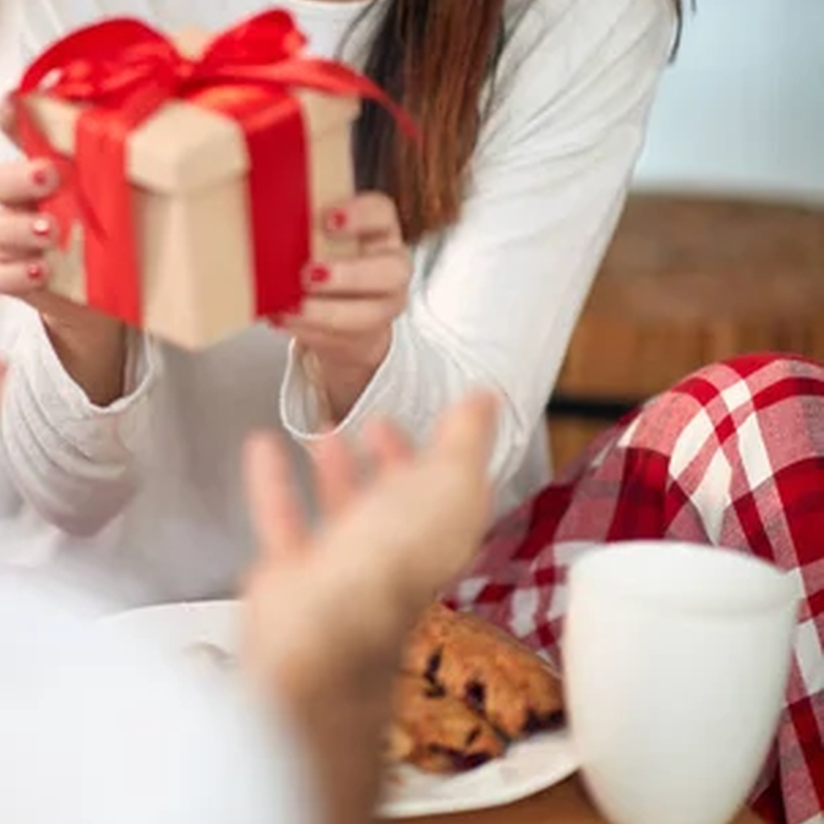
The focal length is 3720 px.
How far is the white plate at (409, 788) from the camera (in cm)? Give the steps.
Edge pixels: (112, 618), (547, 789)
Real size ≈ 18.5 cm
Size in the image = √((547 − 112)² + (789 − 618)²) = 467 px
Depth = focal length × real size / size in the image = 3720 × 18.5 / 467 = 147.4 cm
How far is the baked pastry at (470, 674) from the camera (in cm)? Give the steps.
Edge pixels: (404, 658), (561, 694)
Real size ≈ 6.6 cm
Size in the image = √((561 − 404)² + (694 − 658)²) = 161 px
Depth = focal length × real size / size in the image = 3720 × 6.6 / 161 = 152.5 cm
